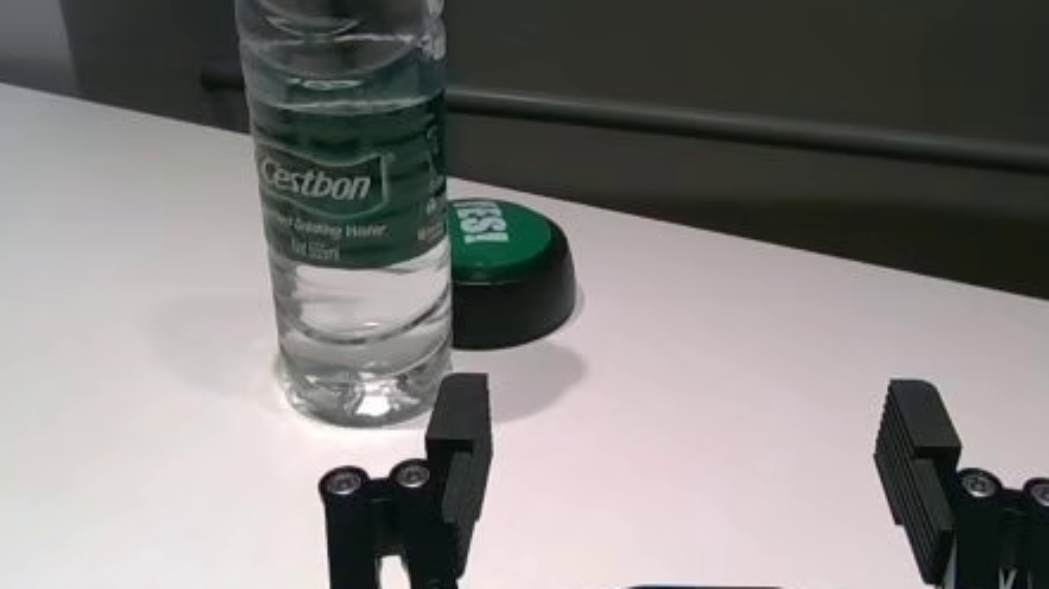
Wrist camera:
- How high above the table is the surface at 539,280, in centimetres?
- 2 centimetres
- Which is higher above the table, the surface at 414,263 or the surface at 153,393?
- the surface at 414,263
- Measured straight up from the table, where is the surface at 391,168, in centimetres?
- 10 centimetres
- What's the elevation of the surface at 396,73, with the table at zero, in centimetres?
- 13 centimetres
